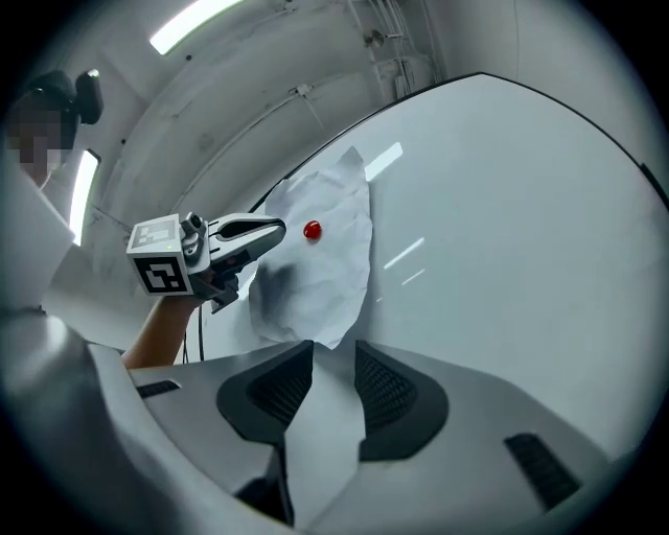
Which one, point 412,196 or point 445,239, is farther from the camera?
point 412,196

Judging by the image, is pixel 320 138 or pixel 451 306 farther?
pixel 320 138

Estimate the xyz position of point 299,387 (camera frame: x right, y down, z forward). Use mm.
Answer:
(-21, 75, 80)

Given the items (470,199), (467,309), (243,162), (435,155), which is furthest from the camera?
(243,162)

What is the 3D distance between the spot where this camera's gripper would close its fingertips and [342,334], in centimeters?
5.5

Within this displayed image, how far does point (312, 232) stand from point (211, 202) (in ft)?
6.104

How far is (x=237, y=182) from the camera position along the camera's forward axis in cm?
140.1

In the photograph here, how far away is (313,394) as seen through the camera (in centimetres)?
15.6

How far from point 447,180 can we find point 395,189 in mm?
73

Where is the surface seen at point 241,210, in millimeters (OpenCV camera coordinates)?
(-890, -507, 1373)

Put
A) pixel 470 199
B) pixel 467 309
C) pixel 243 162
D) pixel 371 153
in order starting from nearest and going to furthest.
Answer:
pixel 467 309
pixel 470 199
pixel 371 153
pixel 243 162

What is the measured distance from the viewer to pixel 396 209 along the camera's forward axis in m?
0.189

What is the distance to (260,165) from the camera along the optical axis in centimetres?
137.5

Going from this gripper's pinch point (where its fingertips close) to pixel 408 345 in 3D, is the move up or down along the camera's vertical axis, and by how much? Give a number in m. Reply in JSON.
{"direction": "down", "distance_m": 0.027}

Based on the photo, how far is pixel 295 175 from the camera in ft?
1.131

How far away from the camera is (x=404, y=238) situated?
0.172 m

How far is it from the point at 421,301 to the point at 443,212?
0.107 meters

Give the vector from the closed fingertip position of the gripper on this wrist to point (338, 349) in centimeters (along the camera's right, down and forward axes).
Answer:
(1.2, 4.4, 5.7)

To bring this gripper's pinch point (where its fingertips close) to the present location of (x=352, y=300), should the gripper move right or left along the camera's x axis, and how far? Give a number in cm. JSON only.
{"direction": "right", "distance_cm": 2.9}

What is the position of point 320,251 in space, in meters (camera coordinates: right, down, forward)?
(-0.019, -0.016, 0.223)

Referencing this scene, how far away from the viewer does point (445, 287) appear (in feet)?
0.442

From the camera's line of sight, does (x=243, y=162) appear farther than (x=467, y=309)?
Yes

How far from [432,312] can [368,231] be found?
119mm

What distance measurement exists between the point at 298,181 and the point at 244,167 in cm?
152.8

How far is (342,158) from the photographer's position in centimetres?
23.9

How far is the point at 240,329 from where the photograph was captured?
0.252m

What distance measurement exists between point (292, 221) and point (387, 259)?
18.8 centimetres
